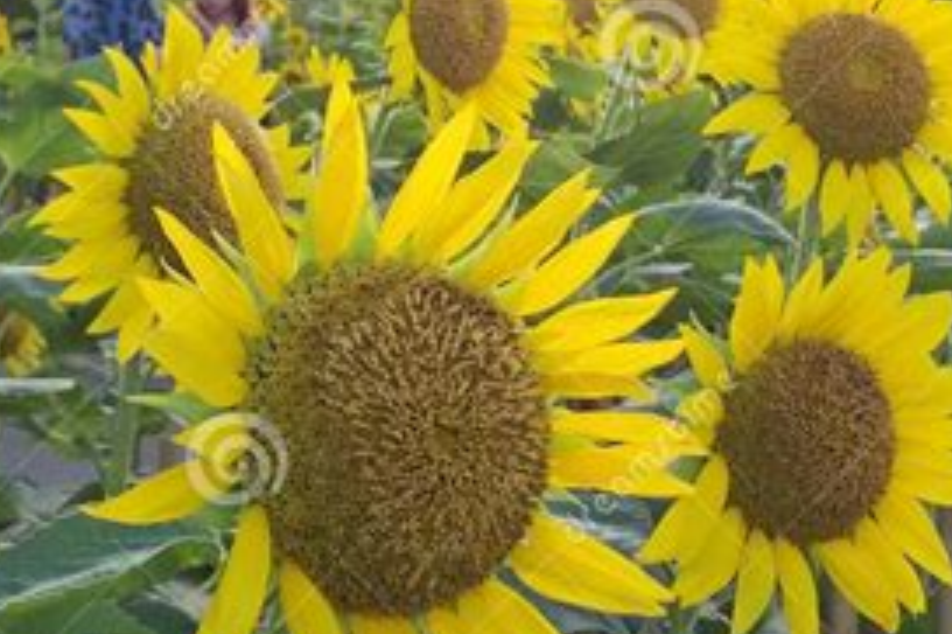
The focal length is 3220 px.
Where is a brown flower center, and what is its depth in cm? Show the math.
Pixel: (400, 436)
Endpoints: (376, 264), (425, 607)
Apparent size = sqrt((425 - 376)**2 + (607 - 264)**2) = 346 px
True size ~ 12.2 cm
Distance from the camera = focal length * true size / apparent size = 3220 * 12.2 / 346 = 113.5 cm
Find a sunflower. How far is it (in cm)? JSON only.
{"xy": [407, 432], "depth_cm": 112.0}
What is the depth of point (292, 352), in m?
1.12
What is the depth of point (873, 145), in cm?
185.2
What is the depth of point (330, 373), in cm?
111.8
